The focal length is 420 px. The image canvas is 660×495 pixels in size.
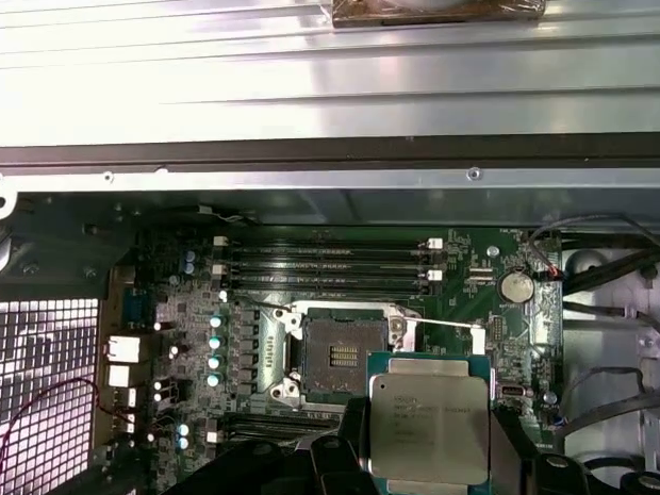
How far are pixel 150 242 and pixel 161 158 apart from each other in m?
0.17

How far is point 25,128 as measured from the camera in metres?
0.35

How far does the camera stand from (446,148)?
0.465 feet

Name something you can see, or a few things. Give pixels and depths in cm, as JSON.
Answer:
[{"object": "green board", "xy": [181, 298], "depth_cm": 30.2}, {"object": "cpu", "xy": [429, 422], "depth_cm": 14.1}]

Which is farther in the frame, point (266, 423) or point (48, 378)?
point (266, 423)

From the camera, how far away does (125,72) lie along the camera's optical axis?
1.117ft

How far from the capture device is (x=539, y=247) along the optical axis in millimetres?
268

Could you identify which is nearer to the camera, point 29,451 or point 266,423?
point 29,451

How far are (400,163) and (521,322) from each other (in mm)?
173

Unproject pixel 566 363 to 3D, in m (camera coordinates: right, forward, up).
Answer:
(0.152, 0.270, -0.075)

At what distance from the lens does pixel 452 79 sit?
0.30 metres

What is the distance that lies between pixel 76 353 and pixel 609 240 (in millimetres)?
345

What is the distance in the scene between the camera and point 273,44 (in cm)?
32.4

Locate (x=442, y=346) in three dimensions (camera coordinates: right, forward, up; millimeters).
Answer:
(73, 272, -64)

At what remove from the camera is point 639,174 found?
0.436 ft

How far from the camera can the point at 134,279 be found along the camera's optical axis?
28.9 centimetres

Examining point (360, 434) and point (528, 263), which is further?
point (528, 263)

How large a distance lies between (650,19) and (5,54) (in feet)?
1.65
